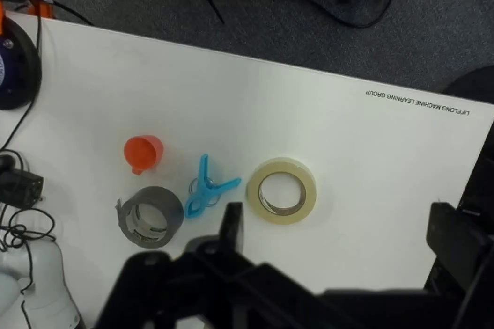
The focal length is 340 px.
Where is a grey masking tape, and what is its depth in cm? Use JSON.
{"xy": [151, 235], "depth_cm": 63.5}
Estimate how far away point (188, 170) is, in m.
0.613
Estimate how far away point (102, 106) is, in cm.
58.7
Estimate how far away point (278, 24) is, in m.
1.250
